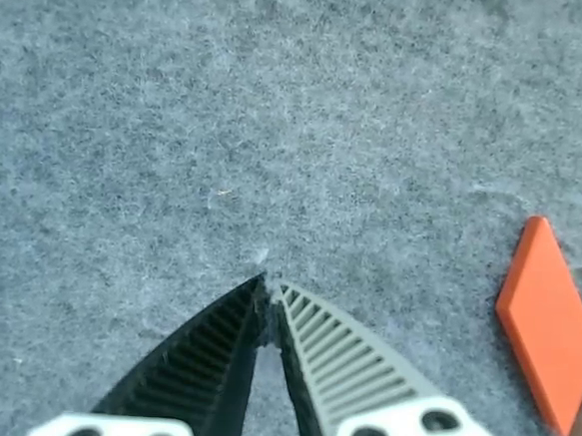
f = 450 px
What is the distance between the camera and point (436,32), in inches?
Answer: 6.2 in
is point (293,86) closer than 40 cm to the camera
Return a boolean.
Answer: True
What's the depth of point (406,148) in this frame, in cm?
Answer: 15.7 cm
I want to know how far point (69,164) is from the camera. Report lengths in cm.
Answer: 15.7 cm
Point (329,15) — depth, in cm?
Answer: 15.9 cm
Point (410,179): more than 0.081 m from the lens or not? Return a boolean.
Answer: True
